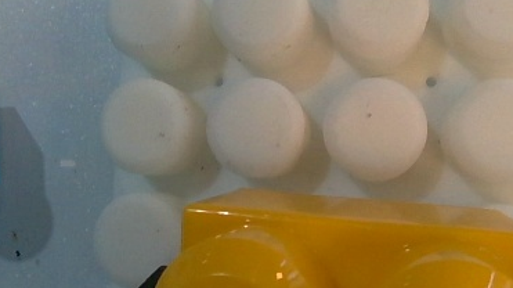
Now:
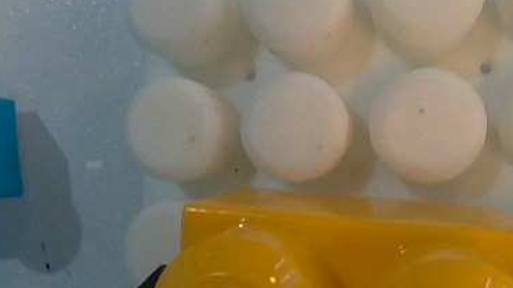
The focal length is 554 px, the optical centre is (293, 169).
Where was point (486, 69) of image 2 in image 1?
[431, 82]
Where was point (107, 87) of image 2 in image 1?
[84, 87]
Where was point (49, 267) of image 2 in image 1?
[19, 255]
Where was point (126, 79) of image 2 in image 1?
[103, 80]
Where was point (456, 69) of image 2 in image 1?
[404, 81]
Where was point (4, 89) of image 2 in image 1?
out of view
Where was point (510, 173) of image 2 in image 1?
[449, 176]
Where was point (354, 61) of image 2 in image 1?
[313, 70]
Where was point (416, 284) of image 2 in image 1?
moved
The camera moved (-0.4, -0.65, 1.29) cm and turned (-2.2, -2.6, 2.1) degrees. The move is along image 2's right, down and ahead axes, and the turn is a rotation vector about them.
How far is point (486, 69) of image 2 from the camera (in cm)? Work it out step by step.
Match in image 1: (431, 82)
Lens distortion: small
Corrected for the turn = (431, 82) rotated by (2.2, 2.6, -2.1) degrees = (455, 53)
Disparity in x = 455 - 486 = -31 px
Pixels from centre = 455 - 293 = 162 px
Depth = (focal length · move right - pixels from centre · move ahead) / disparity = (554 · (-0.4) - 162 · 1.29) / (-31) = (-221.6 - 208.98) / (-31) = -430.58 / (-31) = 13.9 cm
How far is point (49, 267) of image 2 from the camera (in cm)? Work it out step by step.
Match in image 1: (19, 255)
Lens distortion: small
Corrected for the turn = (19, 255) rotated by (2.2, 2.6, -2.1) degrees = (54, 241)
Disparity in y = 241 - 267 = -26 px
Pixels from centre = 241 - 169 = 72 px
Depth = (focal length · move down - pixels from centre · move ahead) / disparity = (554 · (-0.65) - 72 · 1.29) / (-26) = (-360.1 - 92.88) / (-26) = -452.98 / (-26) = 17.4 cm
